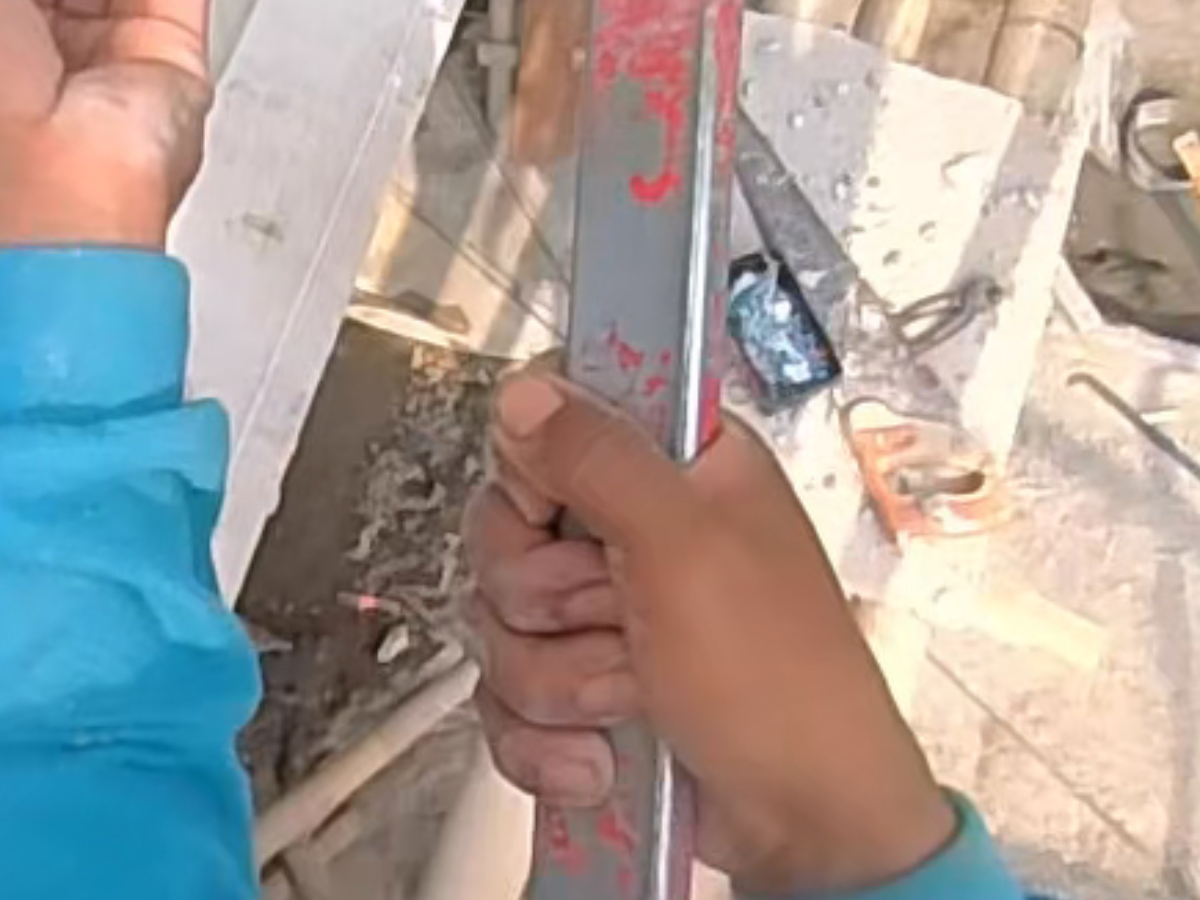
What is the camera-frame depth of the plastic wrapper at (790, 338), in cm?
149.6
